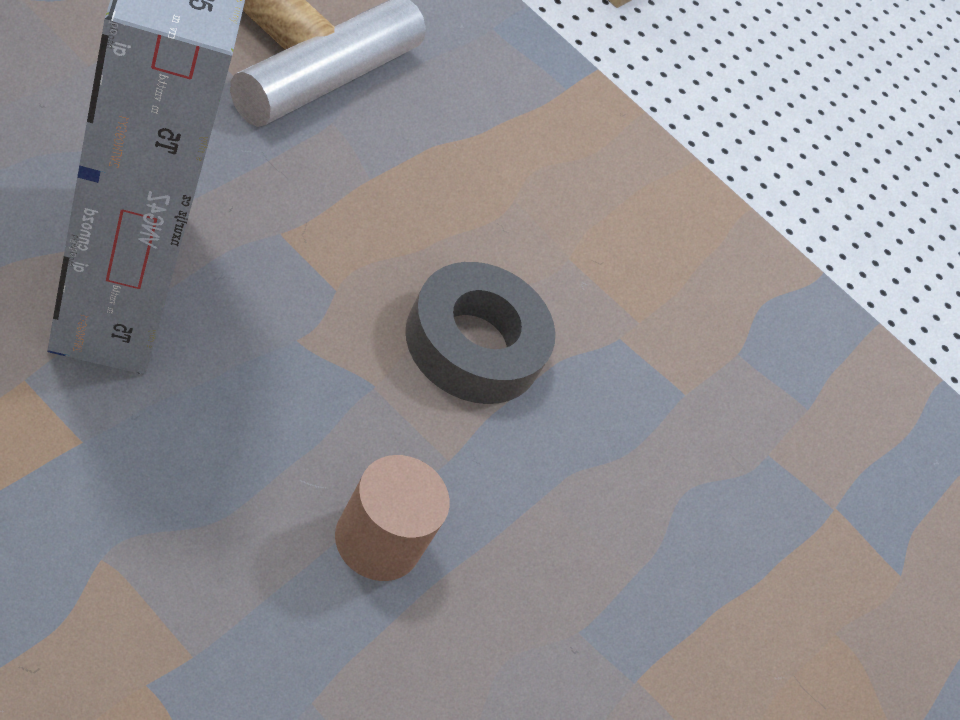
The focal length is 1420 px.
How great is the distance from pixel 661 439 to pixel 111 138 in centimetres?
29.1

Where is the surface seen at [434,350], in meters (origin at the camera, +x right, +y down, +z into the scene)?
(-0.019, -0.004, 0.607)

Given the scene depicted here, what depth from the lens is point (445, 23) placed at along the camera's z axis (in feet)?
2.494

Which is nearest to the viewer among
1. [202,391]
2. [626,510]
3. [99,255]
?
[99,255]

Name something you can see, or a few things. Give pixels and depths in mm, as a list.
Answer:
- box (139, 173): 480 mm
- cylinder (391, 517): 530 mm

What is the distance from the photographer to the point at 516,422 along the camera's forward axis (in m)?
0.622

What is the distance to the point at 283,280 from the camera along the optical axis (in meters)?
0.624

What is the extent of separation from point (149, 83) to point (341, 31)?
10.03 inches

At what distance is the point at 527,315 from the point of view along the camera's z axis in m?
0.634

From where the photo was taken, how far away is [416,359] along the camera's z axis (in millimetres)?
620

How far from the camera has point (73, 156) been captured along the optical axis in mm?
624

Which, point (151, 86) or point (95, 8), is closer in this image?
point (151, 86)

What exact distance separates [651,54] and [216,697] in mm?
1535

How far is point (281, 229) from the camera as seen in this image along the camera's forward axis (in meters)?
0.640

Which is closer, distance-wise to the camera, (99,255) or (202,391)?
(99,255)

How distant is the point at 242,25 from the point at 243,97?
62 millimetres

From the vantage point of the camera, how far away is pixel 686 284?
70.7 centimetres

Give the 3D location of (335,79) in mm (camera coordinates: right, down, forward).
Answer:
(-69, -135, 683)
